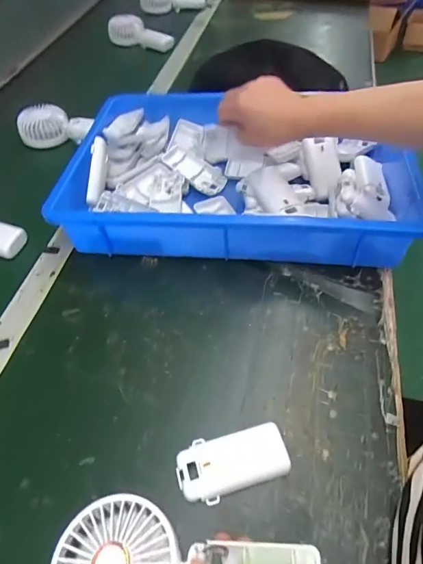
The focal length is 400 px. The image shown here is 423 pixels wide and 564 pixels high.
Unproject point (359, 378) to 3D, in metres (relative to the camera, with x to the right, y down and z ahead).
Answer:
(0.144, 0.093, 0.386)

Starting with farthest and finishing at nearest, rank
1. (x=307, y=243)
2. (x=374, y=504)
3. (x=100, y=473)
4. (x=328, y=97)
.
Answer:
(x=307, y=243)
(x=328, y=97)
(x=100, y=473)
(x=374, y=504)

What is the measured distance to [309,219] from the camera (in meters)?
0.418

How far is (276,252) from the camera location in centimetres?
46.5

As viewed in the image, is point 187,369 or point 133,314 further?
point 133,314

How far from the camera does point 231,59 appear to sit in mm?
778

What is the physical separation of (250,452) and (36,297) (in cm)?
31.4

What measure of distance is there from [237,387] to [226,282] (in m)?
0.134

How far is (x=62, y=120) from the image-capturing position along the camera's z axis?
743mm

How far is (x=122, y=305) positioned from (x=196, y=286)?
0.090 meters

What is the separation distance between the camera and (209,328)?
17.12 inches

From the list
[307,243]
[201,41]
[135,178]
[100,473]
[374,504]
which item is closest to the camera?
[374,504]

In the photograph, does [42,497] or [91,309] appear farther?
[91,309]

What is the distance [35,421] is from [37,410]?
12mm

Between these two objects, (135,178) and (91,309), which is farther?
(135,178)

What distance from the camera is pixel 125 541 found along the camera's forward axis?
0.277 m

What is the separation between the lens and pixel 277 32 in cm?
116.7

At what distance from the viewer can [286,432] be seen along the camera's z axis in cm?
35.7

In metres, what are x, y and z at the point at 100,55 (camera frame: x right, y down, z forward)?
(-0.249, -0.509, 0.895)

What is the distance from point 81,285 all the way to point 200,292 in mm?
149

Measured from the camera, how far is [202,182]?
581 millimetres

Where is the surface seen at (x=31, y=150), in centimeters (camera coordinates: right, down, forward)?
(-35.0, -25.4, 77.0)

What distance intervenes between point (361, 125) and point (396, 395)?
27.3 cm
